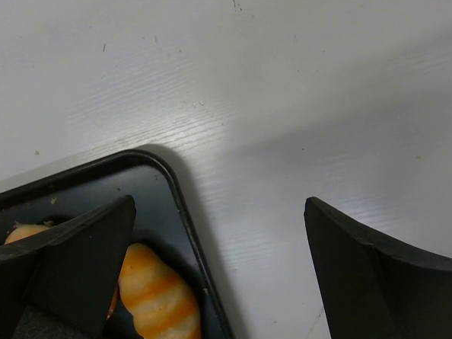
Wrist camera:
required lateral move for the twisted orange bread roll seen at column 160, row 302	Left.
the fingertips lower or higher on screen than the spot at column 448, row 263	Higher.
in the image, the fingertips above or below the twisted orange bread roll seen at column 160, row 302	Above.
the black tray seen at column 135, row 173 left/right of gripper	Left.
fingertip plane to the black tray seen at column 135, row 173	8 cm.
